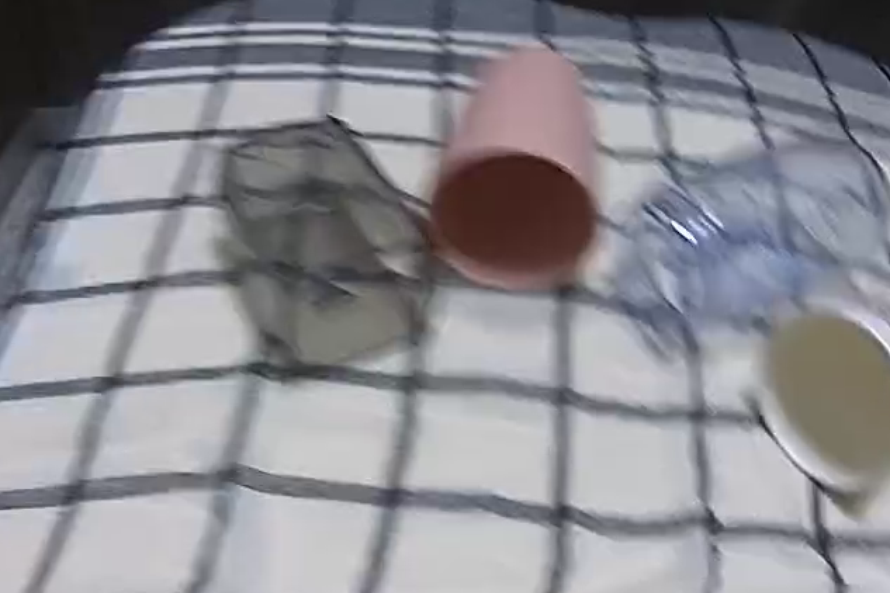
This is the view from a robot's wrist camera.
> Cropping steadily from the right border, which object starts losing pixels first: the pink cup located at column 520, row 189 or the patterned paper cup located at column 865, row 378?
The patterned paper cup
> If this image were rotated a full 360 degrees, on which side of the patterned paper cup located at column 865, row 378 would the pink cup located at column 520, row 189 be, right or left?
Left
